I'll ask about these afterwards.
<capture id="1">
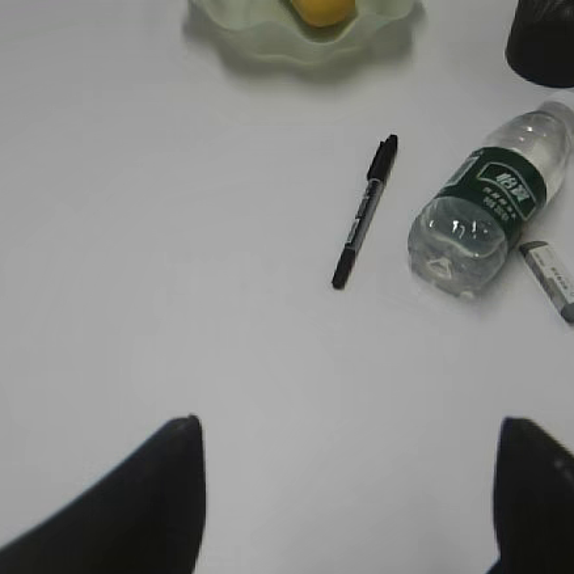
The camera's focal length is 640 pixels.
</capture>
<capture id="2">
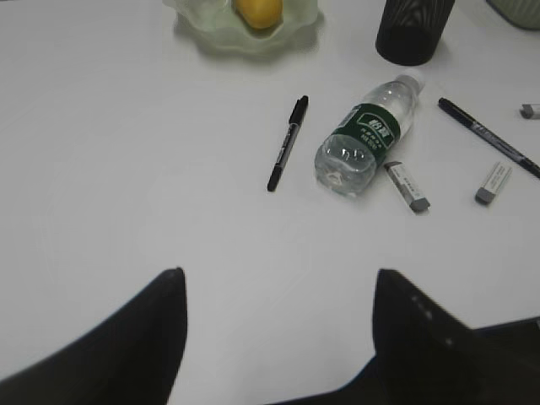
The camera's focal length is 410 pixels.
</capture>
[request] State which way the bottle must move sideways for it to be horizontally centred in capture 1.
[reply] left
